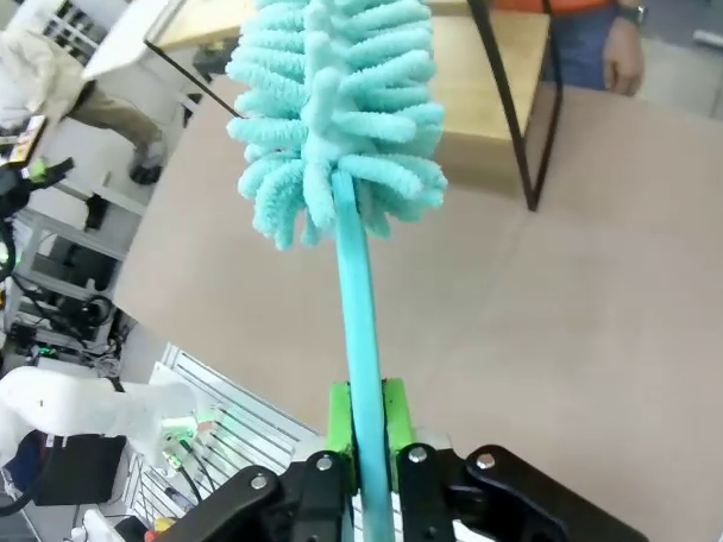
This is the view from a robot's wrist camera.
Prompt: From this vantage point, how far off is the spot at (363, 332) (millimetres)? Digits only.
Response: 121

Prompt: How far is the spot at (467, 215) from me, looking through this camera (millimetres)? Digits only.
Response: 571

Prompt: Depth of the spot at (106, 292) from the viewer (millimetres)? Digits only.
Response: 2030

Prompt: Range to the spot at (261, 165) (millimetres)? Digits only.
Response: 133

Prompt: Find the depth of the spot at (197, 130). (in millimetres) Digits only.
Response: 858

